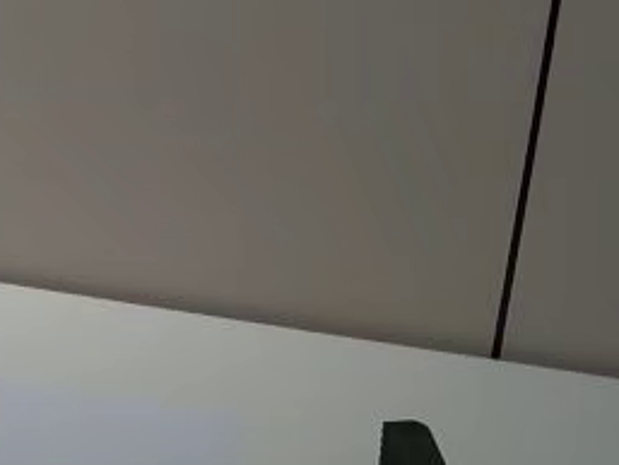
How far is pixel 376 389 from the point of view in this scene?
20.51 inches

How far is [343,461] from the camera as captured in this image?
0.463 meters

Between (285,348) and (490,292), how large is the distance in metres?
0.118

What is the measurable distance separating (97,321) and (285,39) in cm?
19.6

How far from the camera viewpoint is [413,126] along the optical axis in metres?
0.519

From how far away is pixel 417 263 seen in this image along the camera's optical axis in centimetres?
55.1

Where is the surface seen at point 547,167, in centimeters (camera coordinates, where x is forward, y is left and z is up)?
(51.9, -12.2, 3.4)

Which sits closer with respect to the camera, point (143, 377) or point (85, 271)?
point (143, 377)

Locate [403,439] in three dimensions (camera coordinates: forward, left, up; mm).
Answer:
(169, -16, -36)

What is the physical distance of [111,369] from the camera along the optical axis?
509 millimetres

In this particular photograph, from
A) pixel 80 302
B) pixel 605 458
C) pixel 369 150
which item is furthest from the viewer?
pixel 80 302

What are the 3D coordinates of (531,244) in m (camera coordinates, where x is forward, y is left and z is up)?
(0.538, -0.117, -0.006)

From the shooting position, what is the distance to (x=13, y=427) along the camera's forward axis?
1.487ft

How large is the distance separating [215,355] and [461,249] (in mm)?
148

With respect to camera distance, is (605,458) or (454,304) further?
(454,304)

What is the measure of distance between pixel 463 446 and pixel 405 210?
5.16 inches

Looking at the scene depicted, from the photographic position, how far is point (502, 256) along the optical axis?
0.542 metres

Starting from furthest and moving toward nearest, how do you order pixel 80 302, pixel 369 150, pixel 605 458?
1. pixel 80 302
2. pixel 369 150
3. pixel 605 458

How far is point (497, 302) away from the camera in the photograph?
21.84 inches

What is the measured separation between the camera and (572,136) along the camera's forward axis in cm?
51.0

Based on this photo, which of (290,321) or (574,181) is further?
(290,321)

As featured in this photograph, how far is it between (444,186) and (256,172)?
10.2 cm

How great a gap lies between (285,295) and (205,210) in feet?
0.228
